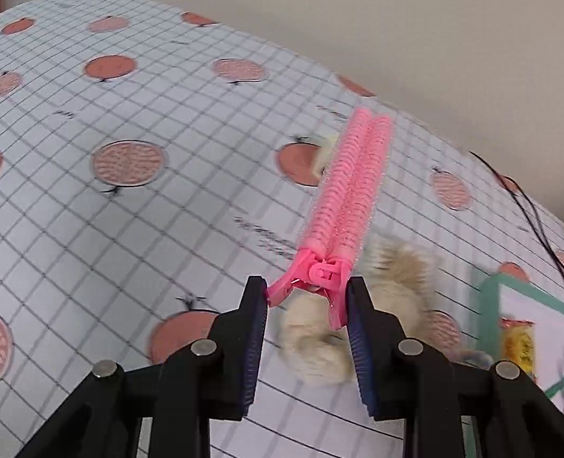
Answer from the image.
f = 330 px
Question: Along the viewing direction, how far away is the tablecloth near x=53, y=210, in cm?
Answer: Roughly 23.3 cm.

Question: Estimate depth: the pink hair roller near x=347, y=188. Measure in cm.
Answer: Around 13.6 cm.

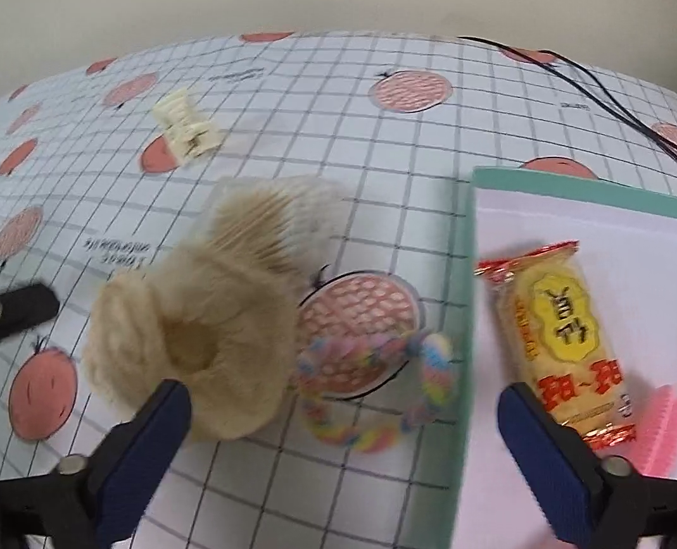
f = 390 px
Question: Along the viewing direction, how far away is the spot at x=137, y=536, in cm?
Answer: Roughly 13.8 cm.

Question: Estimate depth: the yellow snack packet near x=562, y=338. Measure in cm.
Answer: Around 14.1 cm.

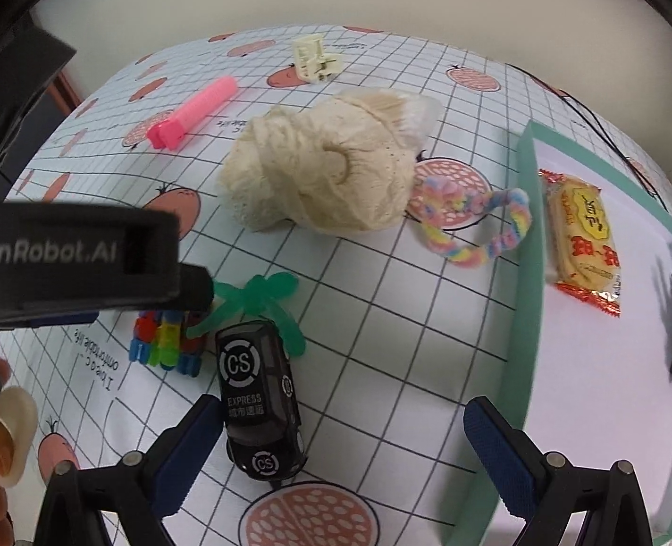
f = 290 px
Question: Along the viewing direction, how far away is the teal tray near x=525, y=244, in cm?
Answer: Roughly 14.3 cm.

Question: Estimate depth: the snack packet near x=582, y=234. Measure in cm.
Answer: Around 12.6 cm.

